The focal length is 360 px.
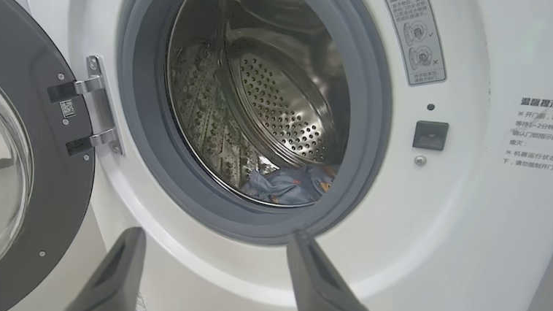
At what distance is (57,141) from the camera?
41.7 centimetres

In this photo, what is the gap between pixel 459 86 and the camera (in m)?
0.278

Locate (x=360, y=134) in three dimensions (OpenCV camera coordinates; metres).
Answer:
(0.068, -0.017, 0.319)

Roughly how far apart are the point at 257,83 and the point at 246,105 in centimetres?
4.8

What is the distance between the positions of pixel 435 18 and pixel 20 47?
404 millimetres

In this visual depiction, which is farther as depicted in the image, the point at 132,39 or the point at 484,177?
the point at 132,39

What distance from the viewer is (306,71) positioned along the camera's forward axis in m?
0.676

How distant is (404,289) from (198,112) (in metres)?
0.457

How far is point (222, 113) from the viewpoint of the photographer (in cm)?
70.7

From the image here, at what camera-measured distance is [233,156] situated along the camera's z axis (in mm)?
694

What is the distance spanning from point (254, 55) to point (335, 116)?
187mm

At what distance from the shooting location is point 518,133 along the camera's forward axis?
10.17 inches

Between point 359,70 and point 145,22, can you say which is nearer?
point 359,70

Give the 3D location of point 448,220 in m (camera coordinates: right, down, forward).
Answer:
(0.132, 0.052, 0.307)

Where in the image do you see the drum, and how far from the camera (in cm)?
[277, 98], 70.7 cm

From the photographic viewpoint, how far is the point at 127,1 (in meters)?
0.376

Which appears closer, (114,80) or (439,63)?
(439,63)

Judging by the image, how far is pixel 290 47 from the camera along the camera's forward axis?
0.667 m
